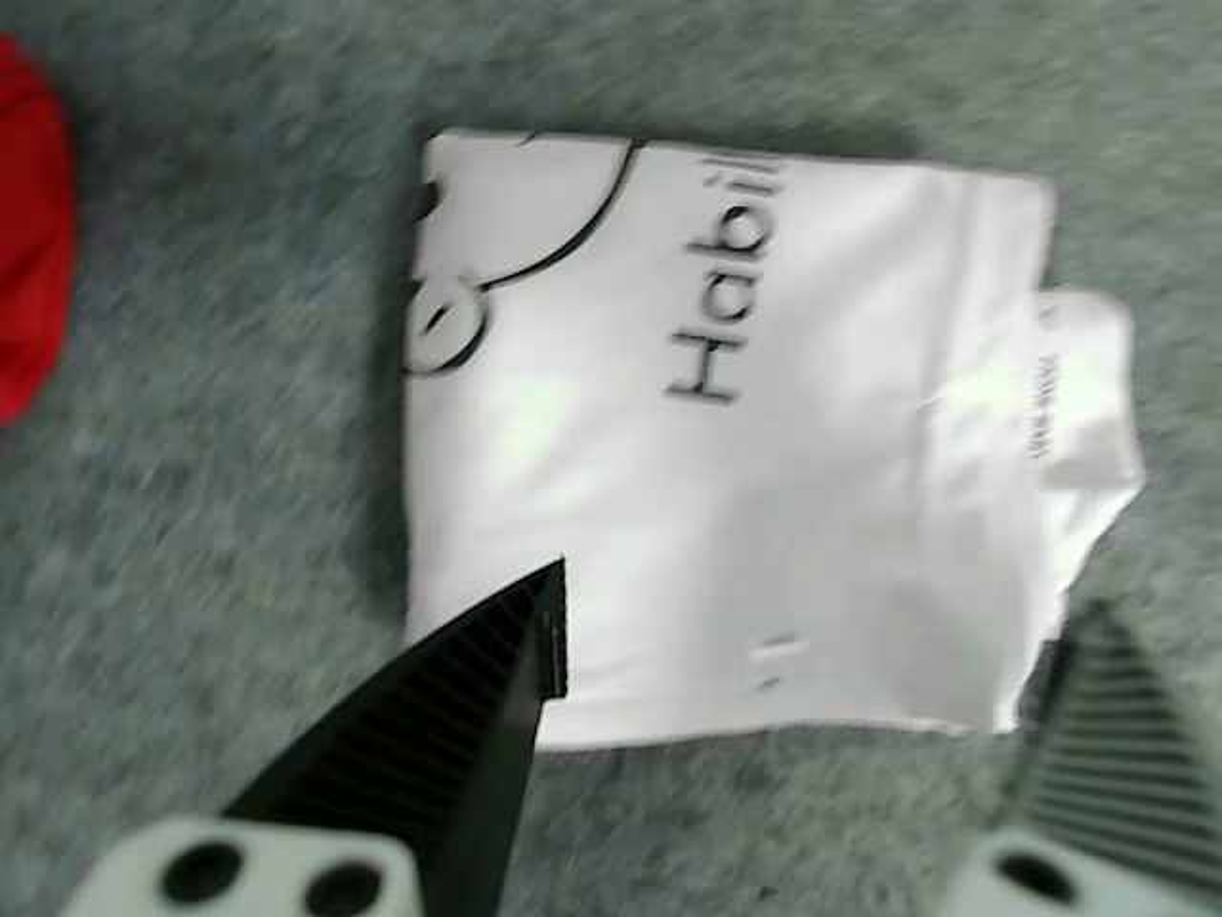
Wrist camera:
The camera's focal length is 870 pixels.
Input: would the shirt at (764, 421) be more than 30 centimeters across
(Y/N)
Output: N
Input: Depth reading at the red cloth at (29, 228)?
Output: approximately 20.9 centimeters
